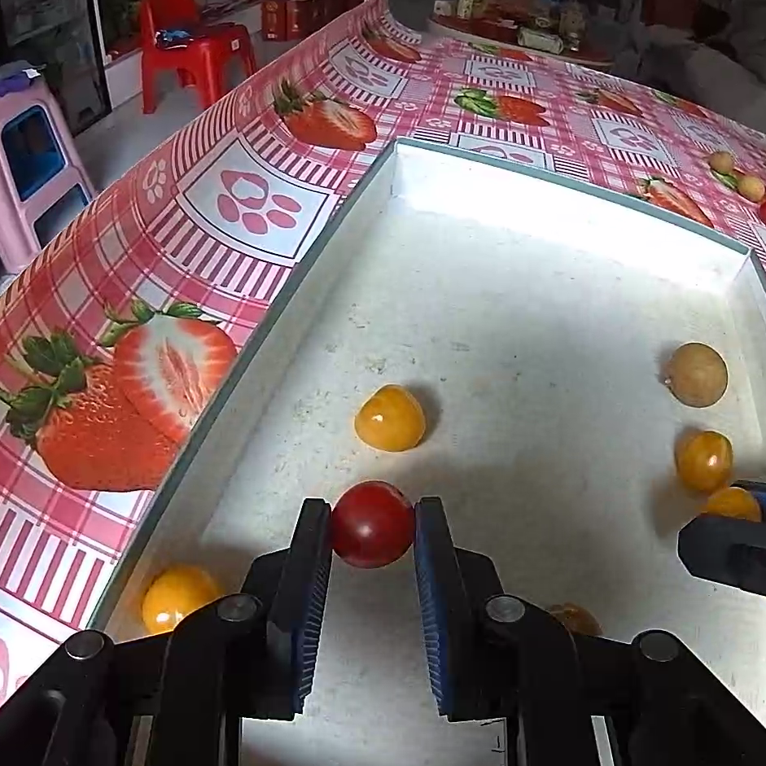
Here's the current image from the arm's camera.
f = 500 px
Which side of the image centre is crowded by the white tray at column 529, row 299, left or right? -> Right.
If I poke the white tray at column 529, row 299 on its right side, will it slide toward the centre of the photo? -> Yes.
